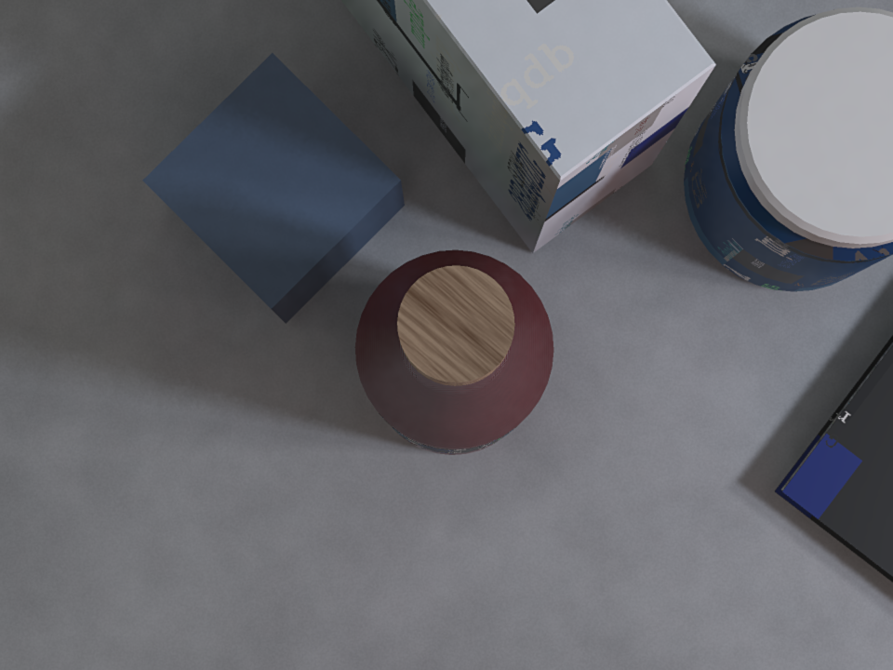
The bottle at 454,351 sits 0.510 m from the camera.
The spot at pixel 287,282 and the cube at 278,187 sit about 0.033 m from each other.
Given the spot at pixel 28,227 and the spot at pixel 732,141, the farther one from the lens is the spot at pixel 28,227.
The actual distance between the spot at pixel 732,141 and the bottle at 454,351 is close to 0.167 m.
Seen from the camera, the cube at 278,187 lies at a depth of 0.683 m.
